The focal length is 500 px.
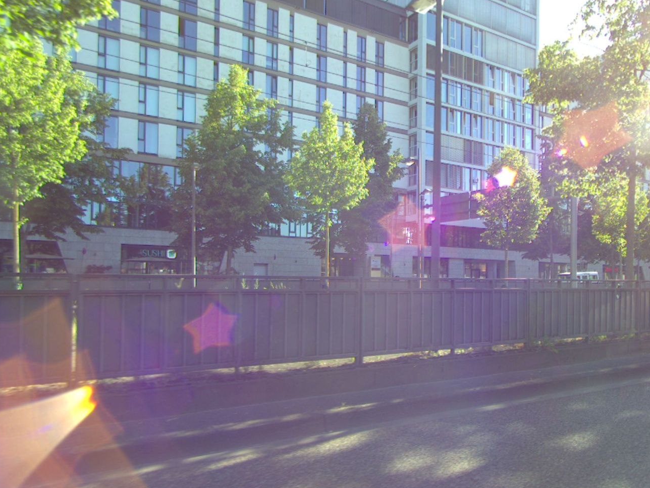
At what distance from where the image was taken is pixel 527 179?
923 inches

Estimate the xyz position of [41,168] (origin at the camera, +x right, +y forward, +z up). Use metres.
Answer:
(-7.94, 14.21, 2.01)

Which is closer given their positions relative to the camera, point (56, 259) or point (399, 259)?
point (56, 259)

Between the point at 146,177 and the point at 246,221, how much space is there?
13389mm

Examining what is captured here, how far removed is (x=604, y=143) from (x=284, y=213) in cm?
2219

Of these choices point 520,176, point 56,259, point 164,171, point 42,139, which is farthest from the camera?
point 164,171

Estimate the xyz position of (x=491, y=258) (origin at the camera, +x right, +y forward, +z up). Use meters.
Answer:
(20.42, 60.38, -1.70)

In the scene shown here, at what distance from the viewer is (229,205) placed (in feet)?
86.6

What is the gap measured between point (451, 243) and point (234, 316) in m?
53.3

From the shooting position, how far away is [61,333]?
410 centimetres

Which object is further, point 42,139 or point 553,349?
point 42,139

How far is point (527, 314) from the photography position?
6.99 meters

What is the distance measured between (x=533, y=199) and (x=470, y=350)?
18912 mm

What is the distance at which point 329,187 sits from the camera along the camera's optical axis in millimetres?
18619

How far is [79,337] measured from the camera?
4177mm

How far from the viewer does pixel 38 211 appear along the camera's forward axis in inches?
982

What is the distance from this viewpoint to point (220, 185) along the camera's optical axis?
2707 cm

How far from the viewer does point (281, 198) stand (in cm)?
2882

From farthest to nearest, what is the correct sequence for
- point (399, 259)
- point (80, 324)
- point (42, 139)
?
point (399, 259) → point (42, 139) → point (80, 324)

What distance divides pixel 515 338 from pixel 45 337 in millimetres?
5706

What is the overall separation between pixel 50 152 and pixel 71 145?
1.96 ft

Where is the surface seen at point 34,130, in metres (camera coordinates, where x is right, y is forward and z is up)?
(-7.96, 13.91, 2.97)

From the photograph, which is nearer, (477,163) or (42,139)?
(42,139)
